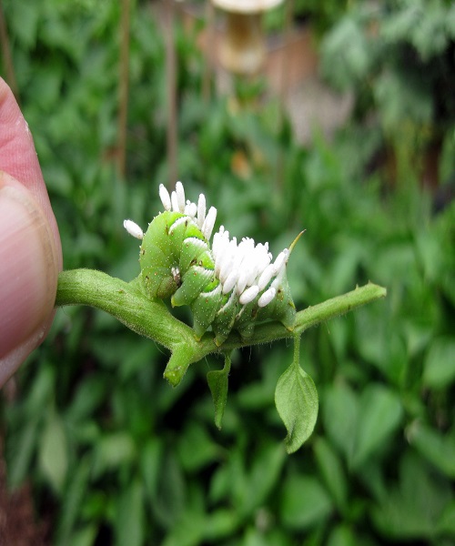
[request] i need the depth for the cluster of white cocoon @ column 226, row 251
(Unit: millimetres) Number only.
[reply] 125
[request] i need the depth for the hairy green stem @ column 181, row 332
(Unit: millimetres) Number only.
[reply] 126
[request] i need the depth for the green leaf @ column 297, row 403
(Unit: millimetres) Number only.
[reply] 125
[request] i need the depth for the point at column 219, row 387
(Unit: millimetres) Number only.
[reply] 126
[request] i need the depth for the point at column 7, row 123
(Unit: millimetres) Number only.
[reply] 145
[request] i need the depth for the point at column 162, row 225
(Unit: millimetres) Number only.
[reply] 130
